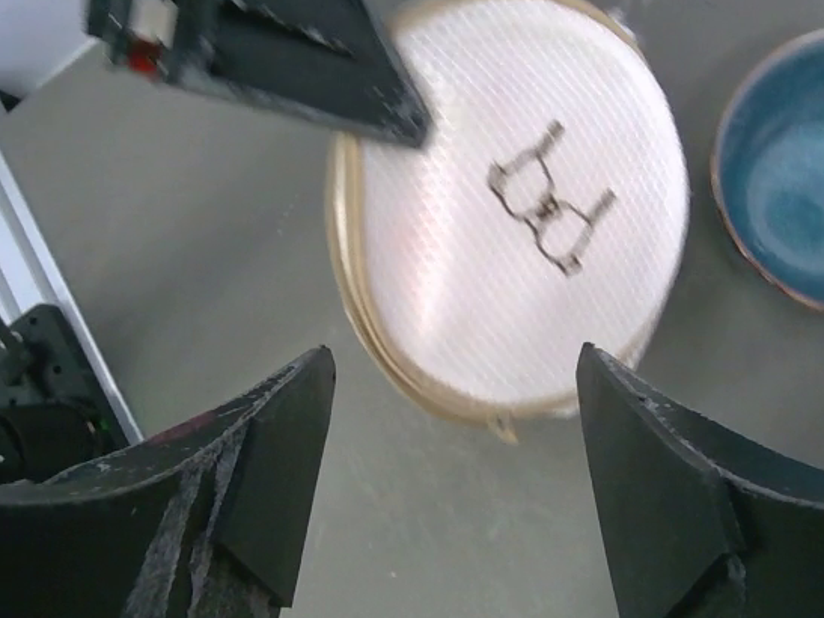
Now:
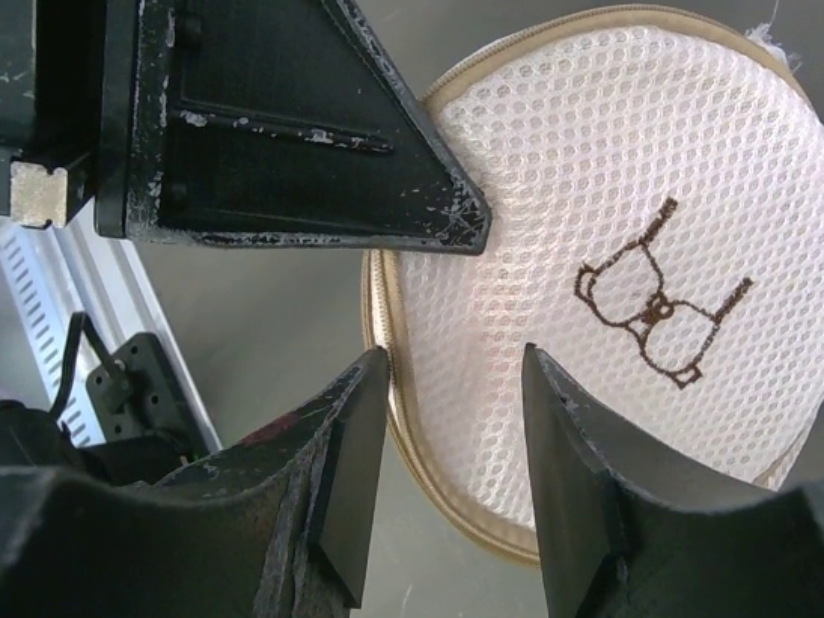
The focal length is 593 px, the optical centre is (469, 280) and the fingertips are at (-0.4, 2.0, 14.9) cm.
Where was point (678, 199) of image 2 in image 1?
[563, 124]
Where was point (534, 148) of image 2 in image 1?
[462, 72]
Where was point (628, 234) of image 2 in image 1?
[528, 145]
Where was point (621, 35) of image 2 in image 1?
out of view
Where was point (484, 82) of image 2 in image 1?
[427, 18]
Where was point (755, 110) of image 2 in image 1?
[614, 68]
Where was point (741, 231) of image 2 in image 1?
[606, 154]
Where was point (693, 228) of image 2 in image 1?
[573, 147]
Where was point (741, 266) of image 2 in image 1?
[606, 180]
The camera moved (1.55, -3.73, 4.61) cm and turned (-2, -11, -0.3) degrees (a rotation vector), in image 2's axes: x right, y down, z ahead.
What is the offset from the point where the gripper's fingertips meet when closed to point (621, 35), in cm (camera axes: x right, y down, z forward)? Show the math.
Same point in image 1: out of view, so can't triangulate
Depth by eye: about 14.6 cm
Right of the camera = (x - centre x) * depth / focal length = (621 - 469) * 14.6 / 593 = 3.7 cm
Down from the camera = (y - centre y) * depth / focal length = (35 - 280) * 14.6 / 593 = -6.0 cm
Offset = (right, down, depth) - fingertips = (3.7, -6.0, 14.6) - (-0.4, 2.0, 14.9) = (4.1, -8.0, -0.3) cm
Between the fingers? no
